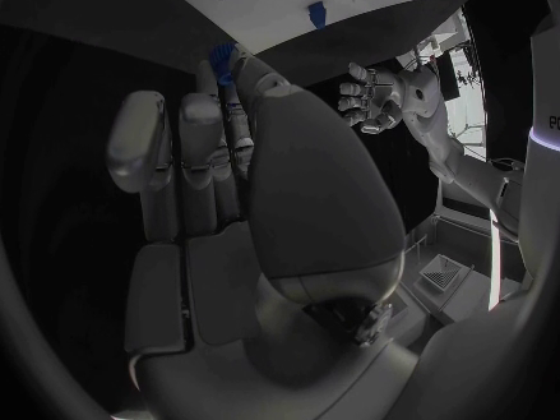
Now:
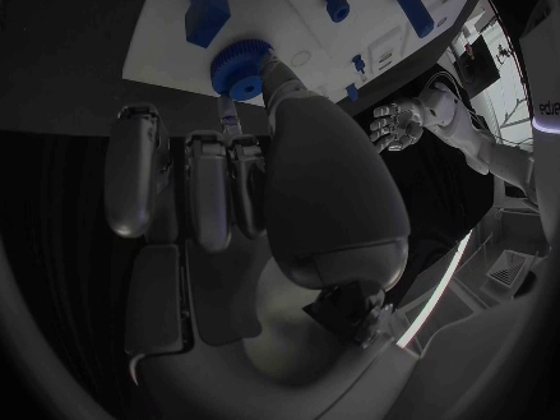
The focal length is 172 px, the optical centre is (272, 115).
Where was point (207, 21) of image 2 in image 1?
moved
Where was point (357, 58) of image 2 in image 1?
out of view
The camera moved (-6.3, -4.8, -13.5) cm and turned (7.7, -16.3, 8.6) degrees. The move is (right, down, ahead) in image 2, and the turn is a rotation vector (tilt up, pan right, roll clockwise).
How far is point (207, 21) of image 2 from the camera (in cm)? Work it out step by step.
Match in image 1: it moved, so can't triangulate
Depth by eye ~ 6.8 cm
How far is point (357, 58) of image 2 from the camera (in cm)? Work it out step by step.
Match in image 1: out of view, so can't triangulate
Depth by eye ~ 21.5 cm
